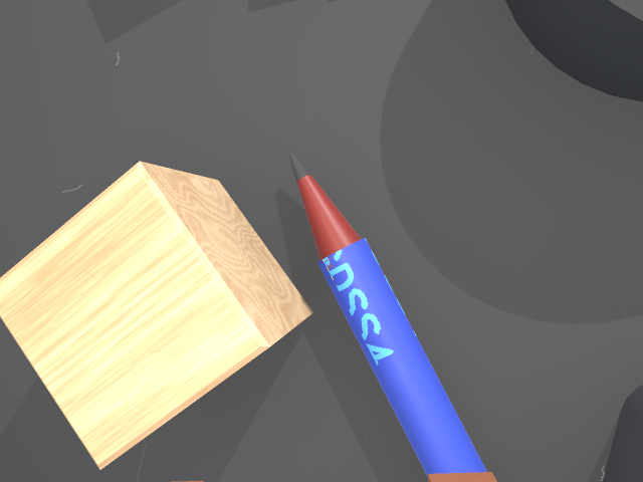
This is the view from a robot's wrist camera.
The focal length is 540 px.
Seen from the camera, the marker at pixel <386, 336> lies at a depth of 0.158 metres.
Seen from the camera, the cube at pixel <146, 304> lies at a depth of 0.130 metres.
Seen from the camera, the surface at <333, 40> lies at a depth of 0.176 metres.
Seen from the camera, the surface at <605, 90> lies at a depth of 0.160 metres.
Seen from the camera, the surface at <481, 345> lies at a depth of 0.170 metres.
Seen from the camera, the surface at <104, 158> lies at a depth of 0.192 metres.
